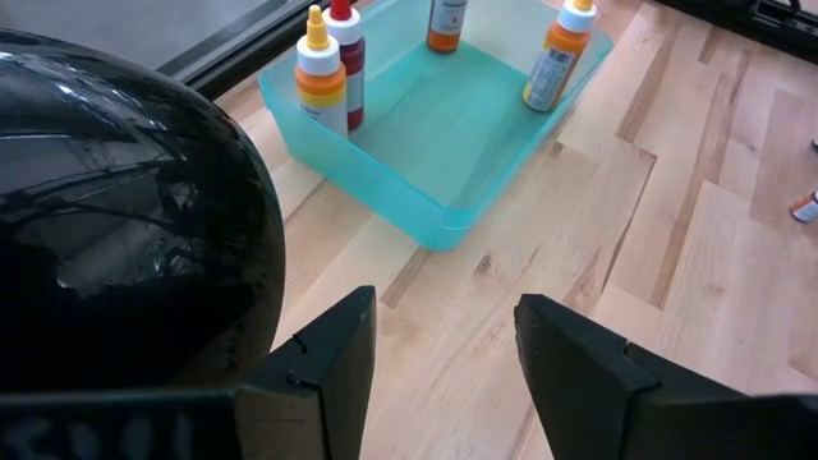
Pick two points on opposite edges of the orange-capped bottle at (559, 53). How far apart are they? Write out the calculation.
Physical span ~ 3.1 cm
Opposite edges: (544, 45), (577, 62)
Apparent span = sqrt((577 - 544)**2 + (62 - 45)**2) = 37 px
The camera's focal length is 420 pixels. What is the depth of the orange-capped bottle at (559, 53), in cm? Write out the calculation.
Distance = focal length * physical span / apparent span = 420 * 3.1 / 37 = 35.2 cm
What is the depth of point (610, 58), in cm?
45.6
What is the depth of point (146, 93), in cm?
10.5
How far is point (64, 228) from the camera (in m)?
0.085
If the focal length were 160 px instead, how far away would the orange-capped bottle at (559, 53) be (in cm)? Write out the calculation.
Distance = focal length * physical span / apparent span = 160 * 3.1 / 37 = 13.4 cm
